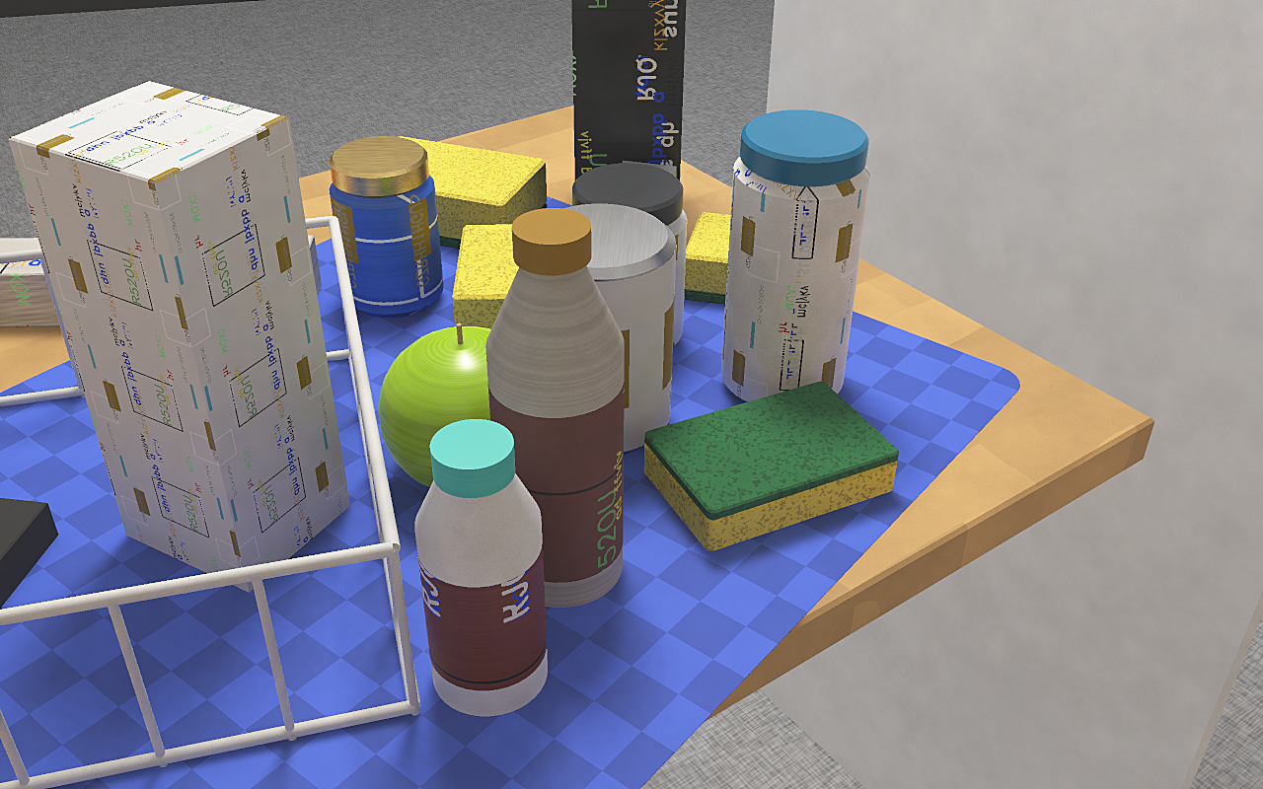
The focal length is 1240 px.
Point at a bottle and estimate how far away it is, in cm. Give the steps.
Position in the image: (482, 573)
Endpoints: (419, 570), (543, 564)
Apparent size = √((543 − 419)² + (570 − 564)²) = 124 px
Physical size ≈ 4.6 cm
Distance = focal length × physical size ÷ apparent size = 1240 × 4.6 ÷ 124 = 46.0 cm
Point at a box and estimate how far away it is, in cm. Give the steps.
Position in the image: (191, 320)
Endpoints: (75, 362), (316, 291)
Apparent size = √((316 − 75)² + (362 − 291)²) = 251 px
Physical size ≈ 10.4 cm
Distance = focal length × physical size ÷ apparent size = 1240 × 10.4 ÷ 251 = 51.4 cm
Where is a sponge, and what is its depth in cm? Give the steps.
Position in the image: (768, 464)
Endpoints: (663, 496), (872, 426)
Apparent size = √((872 − 663)² + (496 − 426)²) = 220 px
Physical size ≈ 11.0 cm
Distance = focal length × physical size ÷ apparent size = 1240 × 11.0 ÷ 220 = 62.0 cm
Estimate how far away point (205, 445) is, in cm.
50.4
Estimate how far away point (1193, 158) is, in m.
0.835
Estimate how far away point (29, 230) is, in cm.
254.2
